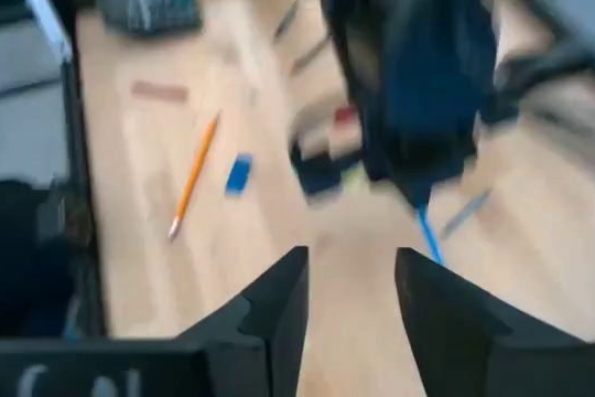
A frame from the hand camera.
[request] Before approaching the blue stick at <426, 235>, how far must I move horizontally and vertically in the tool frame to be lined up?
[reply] Shift 111 millimetres to the right and 134 millimetres down.
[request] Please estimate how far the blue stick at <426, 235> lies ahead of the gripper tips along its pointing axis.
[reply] Still 280 millimetres.
